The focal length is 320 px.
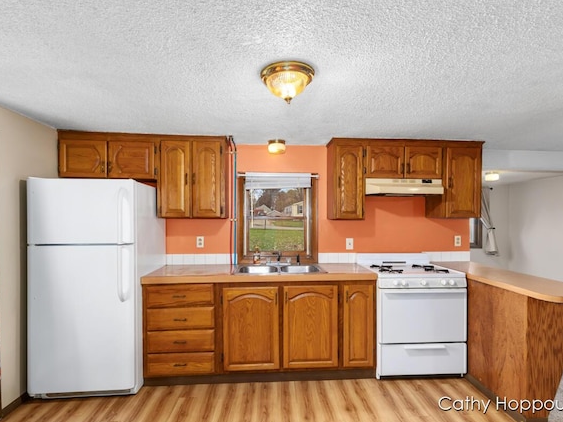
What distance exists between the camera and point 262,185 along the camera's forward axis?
11.2 feet

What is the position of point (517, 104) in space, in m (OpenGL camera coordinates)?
(1.64, 0.74, -2.22)

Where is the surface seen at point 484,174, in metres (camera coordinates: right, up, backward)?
(2.89, 0.52, -4.56)

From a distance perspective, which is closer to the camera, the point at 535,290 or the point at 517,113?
the point at 535,290

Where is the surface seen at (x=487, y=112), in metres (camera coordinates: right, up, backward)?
(1.54, 0.74, -2.39)

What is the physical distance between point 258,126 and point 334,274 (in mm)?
1434

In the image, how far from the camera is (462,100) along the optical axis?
2.16 metres

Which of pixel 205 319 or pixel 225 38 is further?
pixel 205 319

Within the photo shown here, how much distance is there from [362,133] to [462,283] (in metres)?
1.58

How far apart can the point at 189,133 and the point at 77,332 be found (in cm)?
186

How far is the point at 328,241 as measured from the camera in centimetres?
344

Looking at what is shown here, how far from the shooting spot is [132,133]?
2.95m

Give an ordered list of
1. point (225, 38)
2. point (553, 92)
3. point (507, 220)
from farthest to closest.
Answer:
point (507, 220), point (553, 92), point (225, 38)

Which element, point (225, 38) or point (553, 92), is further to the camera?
point (553, 92)

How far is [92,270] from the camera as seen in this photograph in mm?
2435

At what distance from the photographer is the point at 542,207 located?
5.48 metres

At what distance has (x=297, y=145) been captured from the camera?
11.3ft

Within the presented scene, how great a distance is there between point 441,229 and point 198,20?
3.23m

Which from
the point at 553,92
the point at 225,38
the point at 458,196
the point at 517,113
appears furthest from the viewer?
the point at 458,196

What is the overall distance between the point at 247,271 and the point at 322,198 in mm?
1102

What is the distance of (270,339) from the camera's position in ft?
8.98

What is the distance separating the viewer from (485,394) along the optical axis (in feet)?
8.30

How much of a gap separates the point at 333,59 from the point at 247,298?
1.95 meters
